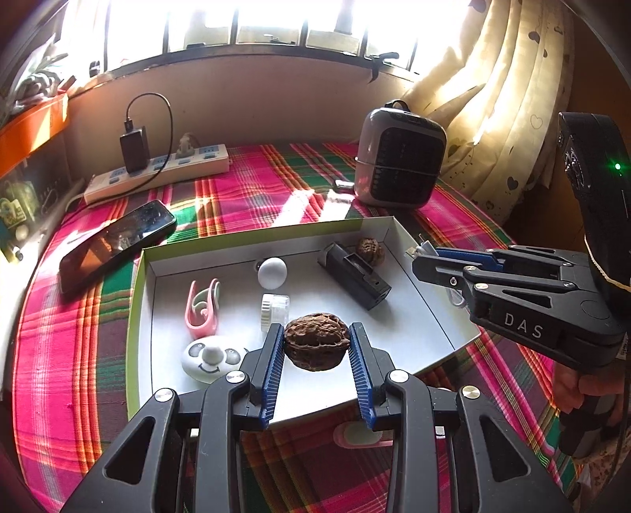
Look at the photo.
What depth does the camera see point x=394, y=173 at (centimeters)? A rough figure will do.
27 cm
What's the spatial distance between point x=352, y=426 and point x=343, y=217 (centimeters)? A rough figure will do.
23 cm
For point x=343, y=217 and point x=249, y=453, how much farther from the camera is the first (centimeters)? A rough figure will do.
18 cm
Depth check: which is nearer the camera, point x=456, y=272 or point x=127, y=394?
point x=127, y=394
